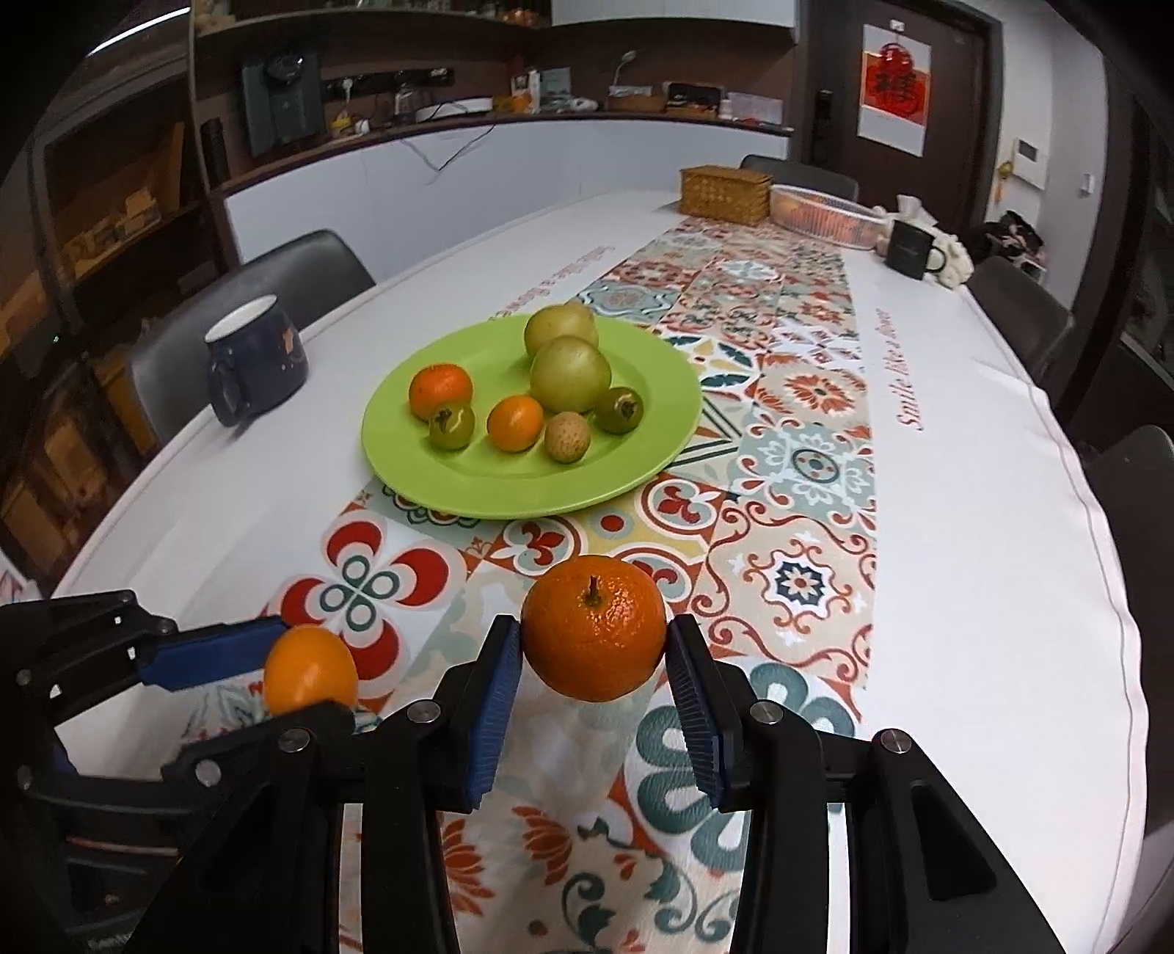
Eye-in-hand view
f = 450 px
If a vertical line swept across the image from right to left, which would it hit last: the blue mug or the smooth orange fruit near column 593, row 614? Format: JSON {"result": "the blue mug"}
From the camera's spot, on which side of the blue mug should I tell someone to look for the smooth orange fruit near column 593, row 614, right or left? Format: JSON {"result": "right"}
